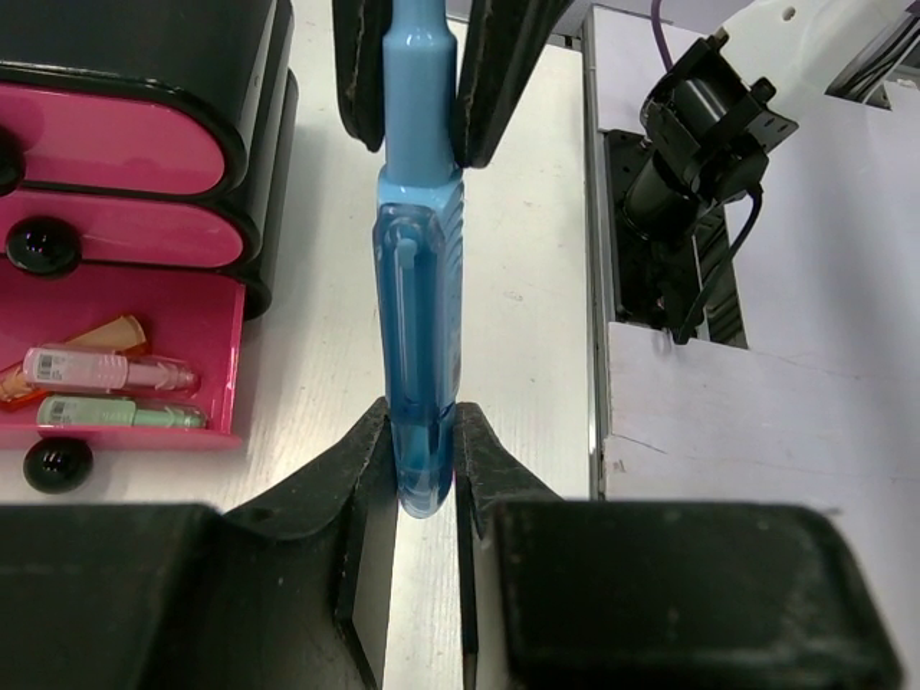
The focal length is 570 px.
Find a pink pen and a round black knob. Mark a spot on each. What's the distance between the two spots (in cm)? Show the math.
Pink pen: at (52, 367), depth ≈ 30.0 cm
Round black knob: at (59, 463), depth ≈ 28.4 cm
Gap in the image plane ≈ 5.1 cm
Depth gap = 30.0 - 28.4 = 1.6 cm
Straight-line distance = √(gap in the image plane² + depth gap²) = √(5.1² + 1.6²) = 5.3 cm
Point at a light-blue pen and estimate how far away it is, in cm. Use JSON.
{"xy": [420, 190], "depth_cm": 8.4}
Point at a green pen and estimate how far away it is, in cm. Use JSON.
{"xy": [62, 410], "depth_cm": 30.4}
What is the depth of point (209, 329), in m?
0.353
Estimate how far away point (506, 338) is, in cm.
40.4
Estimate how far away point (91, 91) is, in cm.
20.7
